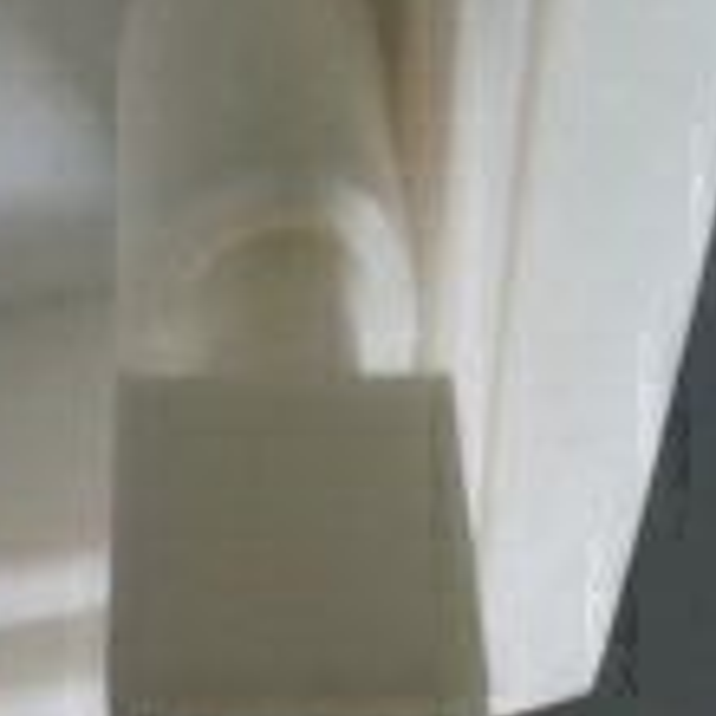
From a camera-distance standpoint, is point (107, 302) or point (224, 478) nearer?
point (224, 478)

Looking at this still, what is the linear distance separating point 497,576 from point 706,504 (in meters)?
0.072

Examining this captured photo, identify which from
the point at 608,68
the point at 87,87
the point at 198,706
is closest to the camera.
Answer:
the point at 198,706

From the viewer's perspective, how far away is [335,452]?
96 mm

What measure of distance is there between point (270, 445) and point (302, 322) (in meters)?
0.013

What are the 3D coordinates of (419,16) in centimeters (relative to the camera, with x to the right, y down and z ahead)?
(0.7, -2.3, 12.4)

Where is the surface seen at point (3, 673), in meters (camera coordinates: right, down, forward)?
(-0.050, 0.025, 0.140)

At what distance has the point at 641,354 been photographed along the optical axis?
0.414 ft

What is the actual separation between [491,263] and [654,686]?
0.126m

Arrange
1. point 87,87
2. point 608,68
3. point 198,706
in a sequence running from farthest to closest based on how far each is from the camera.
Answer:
point 87,87, point 608,68, point 198,706

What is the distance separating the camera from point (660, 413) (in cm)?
13.1

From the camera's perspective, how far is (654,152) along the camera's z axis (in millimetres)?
112

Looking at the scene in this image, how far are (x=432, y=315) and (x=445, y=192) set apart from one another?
12 millimetres

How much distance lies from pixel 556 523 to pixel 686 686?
0.100m

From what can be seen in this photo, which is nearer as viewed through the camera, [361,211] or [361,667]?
[361,667]

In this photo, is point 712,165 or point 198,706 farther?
point 712,165

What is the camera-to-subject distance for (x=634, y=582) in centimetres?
20.5

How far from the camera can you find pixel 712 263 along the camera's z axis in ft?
0.553

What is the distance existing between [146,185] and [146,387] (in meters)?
0.023

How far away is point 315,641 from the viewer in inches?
3.50

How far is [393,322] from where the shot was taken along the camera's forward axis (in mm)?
114

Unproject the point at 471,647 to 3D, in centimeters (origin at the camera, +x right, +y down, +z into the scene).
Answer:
(1.0, 1.4, 8.9)

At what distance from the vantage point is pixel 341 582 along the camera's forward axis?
0.299 feet
